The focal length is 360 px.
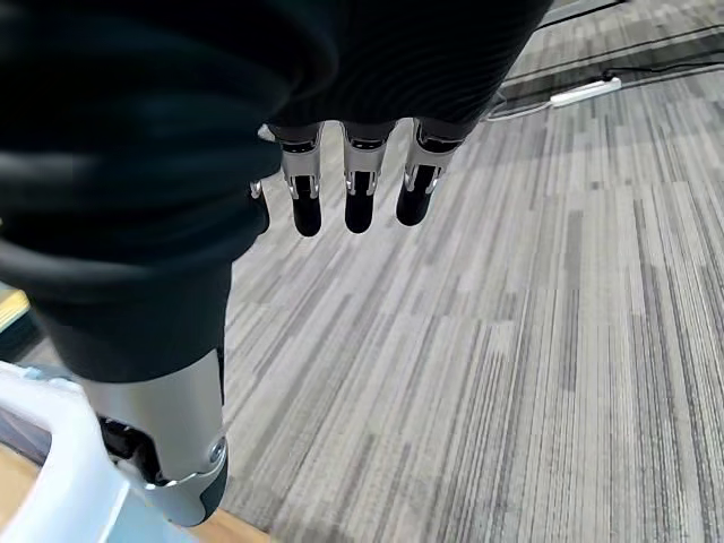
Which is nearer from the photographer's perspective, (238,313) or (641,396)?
(641,396)

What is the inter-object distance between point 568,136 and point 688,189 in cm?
39.4

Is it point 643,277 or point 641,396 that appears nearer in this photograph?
point 641,396

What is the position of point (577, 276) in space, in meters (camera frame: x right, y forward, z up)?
(0.434, 0.669, 0.023)

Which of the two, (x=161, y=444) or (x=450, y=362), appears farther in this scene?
(x=450, y=362)

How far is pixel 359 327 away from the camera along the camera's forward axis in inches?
31.65

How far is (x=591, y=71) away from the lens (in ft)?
4.16

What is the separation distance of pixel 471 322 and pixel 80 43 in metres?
0.71

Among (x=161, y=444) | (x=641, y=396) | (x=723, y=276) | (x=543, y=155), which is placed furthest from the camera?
(x=543, y=155)

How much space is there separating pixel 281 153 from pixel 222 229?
0.85 inches

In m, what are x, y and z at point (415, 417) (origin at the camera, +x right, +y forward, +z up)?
(0.117, 0.590, -0.213)

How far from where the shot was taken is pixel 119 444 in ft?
0.22

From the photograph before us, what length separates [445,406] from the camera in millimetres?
583

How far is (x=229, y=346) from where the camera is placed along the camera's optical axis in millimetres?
951

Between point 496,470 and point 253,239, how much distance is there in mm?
545

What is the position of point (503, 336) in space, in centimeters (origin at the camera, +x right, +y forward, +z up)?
(28.4, 63.9, -8.5)

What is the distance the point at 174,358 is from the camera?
0.203ft

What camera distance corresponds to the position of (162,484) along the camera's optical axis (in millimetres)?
75

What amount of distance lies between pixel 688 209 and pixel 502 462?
612mm

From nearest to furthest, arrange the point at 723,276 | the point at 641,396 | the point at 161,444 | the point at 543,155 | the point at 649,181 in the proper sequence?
the point at 161,444
the point at 641,396
the point at 723,276
the point at 649,181
the point at 543,155

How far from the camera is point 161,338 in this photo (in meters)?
0.06

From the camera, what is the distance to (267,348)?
0.88 meters

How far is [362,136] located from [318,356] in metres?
0.69
